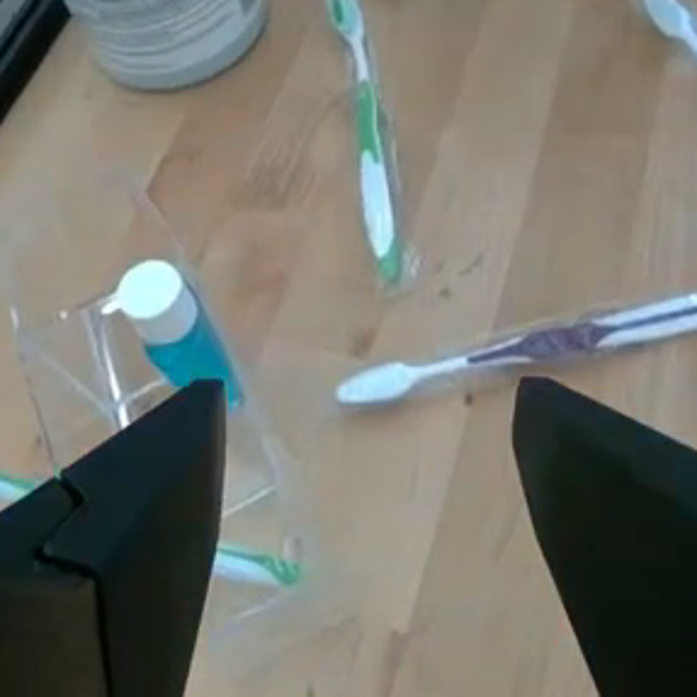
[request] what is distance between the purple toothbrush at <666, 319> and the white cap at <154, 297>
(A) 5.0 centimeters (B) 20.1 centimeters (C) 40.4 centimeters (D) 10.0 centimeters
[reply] B
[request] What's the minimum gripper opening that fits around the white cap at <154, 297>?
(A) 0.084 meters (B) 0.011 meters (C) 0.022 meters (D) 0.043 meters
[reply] C
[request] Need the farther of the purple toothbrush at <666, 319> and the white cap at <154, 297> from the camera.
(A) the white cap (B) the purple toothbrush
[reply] B
